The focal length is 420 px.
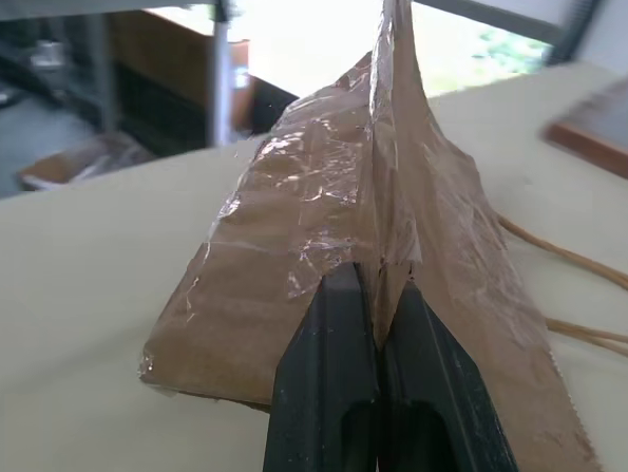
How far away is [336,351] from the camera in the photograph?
0.07 m

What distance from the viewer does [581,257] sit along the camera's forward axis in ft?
0.76

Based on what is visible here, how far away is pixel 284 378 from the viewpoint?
0.06 metres

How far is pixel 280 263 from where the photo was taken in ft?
0.40

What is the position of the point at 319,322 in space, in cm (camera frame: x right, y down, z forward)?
(0.1, 1.5, 7.0)

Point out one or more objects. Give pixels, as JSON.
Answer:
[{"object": "bag", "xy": [332, 221]}]

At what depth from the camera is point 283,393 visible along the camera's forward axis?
6.1 cm

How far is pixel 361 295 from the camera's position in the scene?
0.249ft

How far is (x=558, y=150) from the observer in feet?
1.19

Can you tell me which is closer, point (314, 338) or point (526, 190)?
point (314, 338)

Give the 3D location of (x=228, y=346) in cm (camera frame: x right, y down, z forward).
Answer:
(-2.2, 2.8, 10.5)

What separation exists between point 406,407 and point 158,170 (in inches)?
8.32

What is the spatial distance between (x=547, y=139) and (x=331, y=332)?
0.39m

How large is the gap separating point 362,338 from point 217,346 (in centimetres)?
5.2

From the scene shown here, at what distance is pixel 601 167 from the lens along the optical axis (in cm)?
34.5

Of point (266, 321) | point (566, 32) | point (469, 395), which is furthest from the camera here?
point (566, 32)

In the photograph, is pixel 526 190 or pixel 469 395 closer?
pixel 469 395
